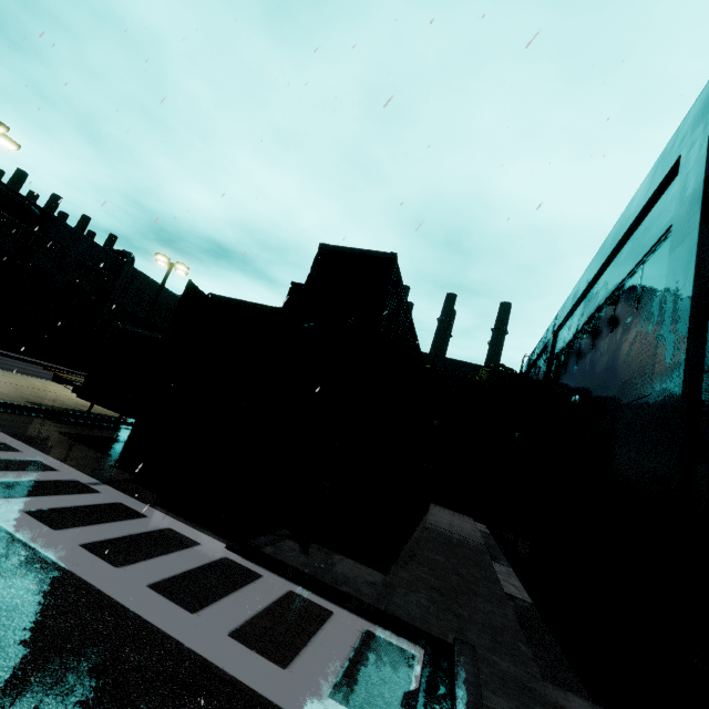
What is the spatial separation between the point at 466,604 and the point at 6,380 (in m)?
21.9

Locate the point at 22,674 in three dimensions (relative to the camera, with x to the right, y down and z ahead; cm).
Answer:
(-285, 275, 305)

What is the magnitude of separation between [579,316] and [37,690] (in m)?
15.6

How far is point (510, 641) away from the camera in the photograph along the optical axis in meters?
6.33

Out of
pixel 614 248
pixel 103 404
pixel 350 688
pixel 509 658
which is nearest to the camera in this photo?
pixel 350 688

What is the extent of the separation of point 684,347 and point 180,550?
29.2ft

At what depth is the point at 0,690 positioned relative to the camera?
112 inches

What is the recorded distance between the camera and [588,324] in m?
12.2

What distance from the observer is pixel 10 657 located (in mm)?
3166

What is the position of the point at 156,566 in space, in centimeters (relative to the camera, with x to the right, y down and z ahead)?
(-305, 327, 546)

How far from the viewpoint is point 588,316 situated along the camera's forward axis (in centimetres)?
1200

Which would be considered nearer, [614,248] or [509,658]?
[509,658]

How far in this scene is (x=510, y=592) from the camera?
32.7 ft

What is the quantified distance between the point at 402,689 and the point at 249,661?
1.99 meters

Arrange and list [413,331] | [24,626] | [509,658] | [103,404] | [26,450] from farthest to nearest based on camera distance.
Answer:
[413,331], [103,404], [26,450], [509,658], [24,626]

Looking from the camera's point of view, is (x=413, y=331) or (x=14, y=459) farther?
(x=413, y=331)

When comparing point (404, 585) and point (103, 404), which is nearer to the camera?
point (404, 585)

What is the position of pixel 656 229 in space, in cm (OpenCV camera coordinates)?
(691, -285, 811)

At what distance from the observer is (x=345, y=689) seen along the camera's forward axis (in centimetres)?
415

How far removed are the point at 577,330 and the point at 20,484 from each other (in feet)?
53.2

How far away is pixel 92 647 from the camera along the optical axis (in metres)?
3.56

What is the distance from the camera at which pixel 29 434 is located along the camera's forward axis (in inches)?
408

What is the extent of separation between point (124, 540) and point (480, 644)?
243 inches
